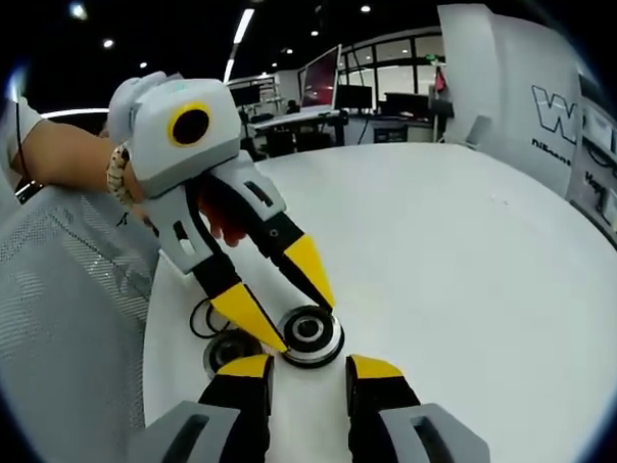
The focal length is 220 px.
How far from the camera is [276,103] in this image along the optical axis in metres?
3.25

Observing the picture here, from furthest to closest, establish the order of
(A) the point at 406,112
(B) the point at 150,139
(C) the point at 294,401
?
(A) the point at 406,112 → (C) the point at 294,401 → (B) the point at 150,139

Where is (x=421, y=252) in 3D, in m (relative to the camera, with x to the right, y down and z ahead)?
(0.117, 0.020, 0.202)

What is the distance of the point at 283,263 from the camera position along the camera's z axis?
0.13 m

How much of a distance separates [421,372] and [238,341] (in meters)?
0.12

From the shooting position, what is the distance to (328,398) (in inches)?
3.97

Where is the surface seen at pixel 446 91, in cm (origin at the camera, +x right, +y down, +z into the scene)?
(131.8, -139.5, 144.1)

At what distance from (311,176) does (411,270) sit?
0.920 feet

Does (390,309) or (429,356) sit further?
(390,309)

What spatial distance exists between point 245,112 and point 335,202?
10.608 ft

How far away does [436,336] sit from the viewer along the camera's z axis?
12.4cm

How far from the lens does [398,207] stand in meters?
0.28

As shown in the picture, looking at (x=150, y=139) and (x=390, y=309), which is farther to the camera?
(x=390, y=309)

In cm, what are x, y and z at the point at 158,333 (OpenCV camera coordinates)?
(-13.3, 8.7, 14.1)

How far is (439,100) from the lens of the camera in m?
1.52

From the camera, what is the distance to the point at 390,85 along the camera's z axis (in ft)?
8.42

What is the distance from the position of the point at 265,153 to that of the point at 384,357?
3.37 meters

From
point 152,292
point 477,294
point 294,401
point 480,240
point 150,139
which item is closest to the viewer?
point 150,139

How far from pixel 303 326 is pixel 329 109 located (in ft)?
2.04

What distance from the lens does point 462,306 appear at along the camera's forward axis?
141 millimetres

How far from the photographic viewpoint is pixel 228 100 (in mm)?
101

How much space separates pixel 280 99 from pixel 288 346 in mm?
3745

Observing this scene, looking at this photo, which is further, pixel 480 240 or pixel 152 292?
pixel 480 240
